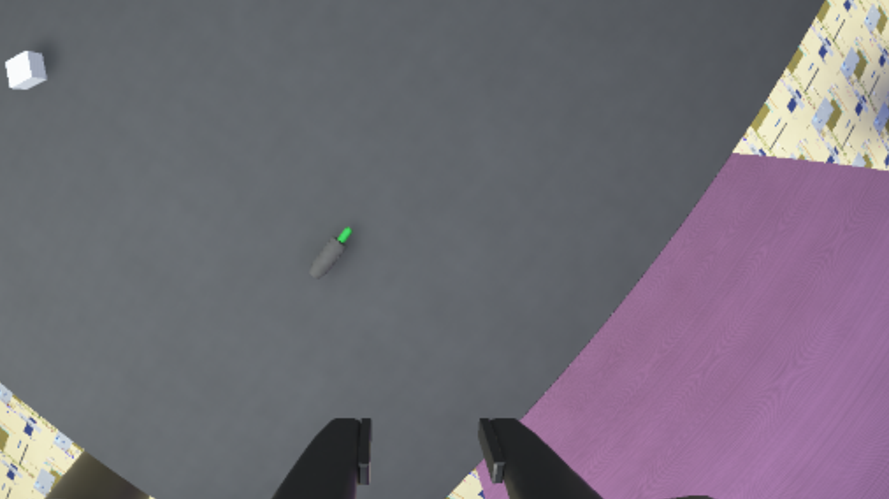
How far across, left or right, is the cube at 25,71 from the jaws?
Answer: 10.5 inches left
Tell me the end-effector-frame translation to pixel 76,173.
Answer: 9.3 inches left, 2.2 inches up and 9.7 inches forward
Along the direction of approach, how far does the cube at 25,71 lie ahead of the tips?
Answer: 8.8 inches
